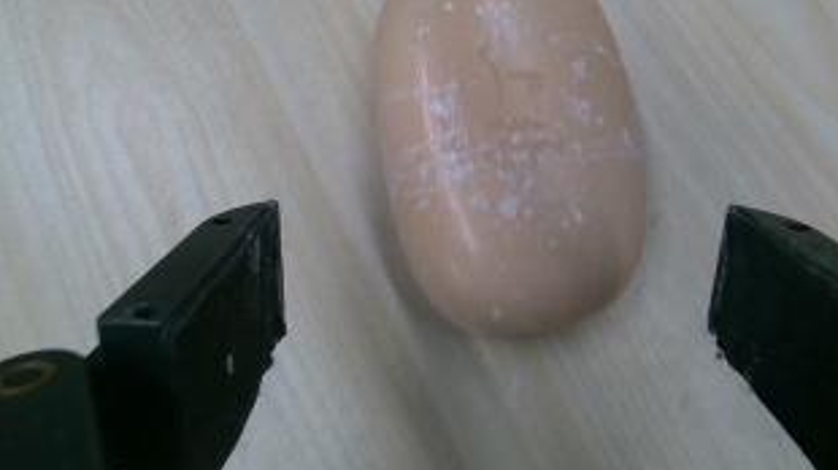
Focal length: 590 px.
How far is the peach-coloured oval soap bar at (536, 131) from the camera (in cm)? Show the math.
Actual size: about 5.4 cm
Edge pixels: (386, 159), (633, 114)
Size in pixels = sqrt((633 - 386)^2 + (159 - 114)^2) = 251 px
Distance from the camera = focal length * actual size / size in pixels = 590 * 5.4 / 251 = 12.7 cm
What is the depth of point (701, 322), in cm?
14.5
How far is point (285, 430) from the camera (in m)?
0.138
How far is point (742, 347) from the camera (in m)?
0.086
